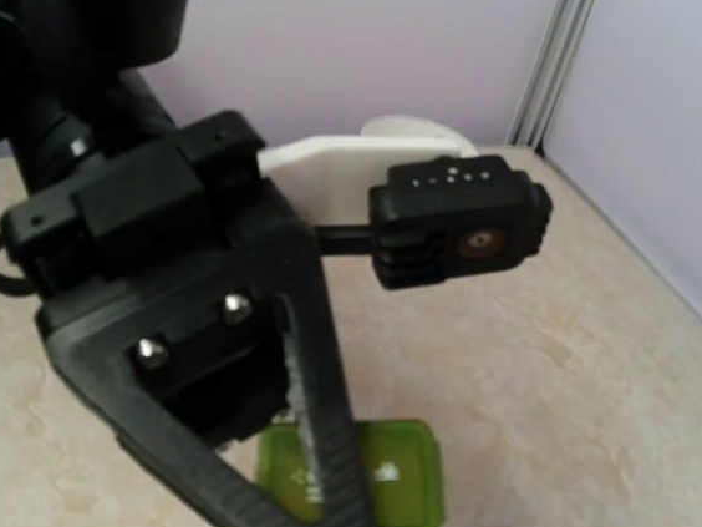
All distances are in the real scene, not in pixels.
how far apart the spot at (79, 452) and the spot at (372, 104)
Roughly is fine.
Around 54 cm
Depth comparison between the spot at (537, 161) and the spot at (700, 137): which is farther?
The spot at (537, 161)
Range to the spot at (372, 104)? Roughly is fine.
Around 76 cm
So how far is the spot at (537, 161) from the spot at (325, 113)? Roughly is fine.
Around 27 cm
